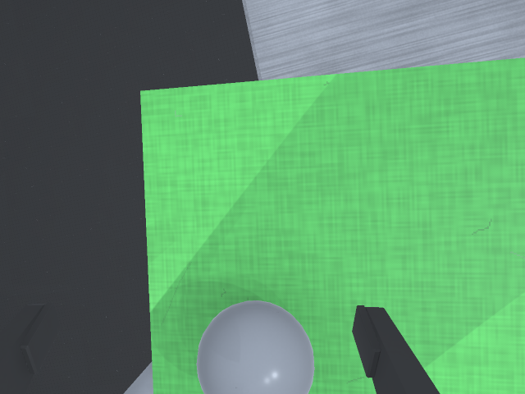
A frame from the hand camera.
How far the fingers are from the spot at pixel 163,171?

5.0 in

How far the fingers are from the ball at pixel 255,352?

2.6 in

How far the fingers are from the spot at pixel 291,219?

4.3 in

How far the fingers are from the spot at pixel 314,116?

5.2 in

